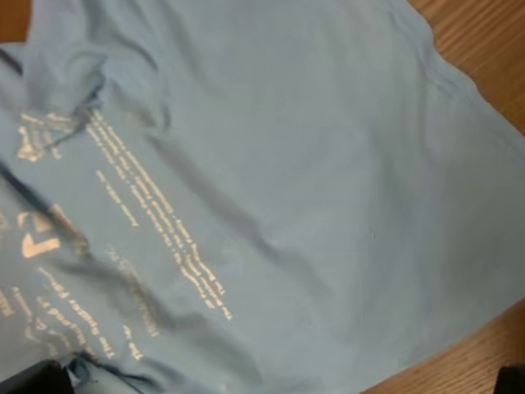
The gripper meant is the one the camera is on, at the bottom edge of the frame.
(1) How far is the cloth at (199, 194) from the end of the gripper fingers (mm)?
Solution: 273 mm.
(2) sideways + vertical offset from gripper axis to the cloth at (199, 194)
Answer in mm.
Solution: Left by 66 mm; down by 58 mm.
